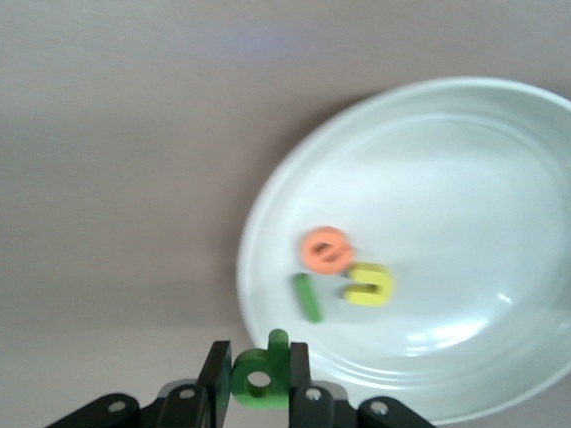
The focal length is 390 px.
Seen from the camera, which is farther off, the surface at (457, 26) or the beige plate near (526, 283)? The beige plate near (526, 283).
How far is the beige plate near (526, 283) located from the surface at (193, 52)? 216 millimeters.
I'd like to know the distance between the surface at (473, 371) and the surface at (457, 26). 196 millimeters.
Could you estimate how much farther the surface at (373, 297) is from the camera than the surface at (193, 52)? 35 millimeters.
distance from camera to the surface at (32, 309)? 232 millimeters.
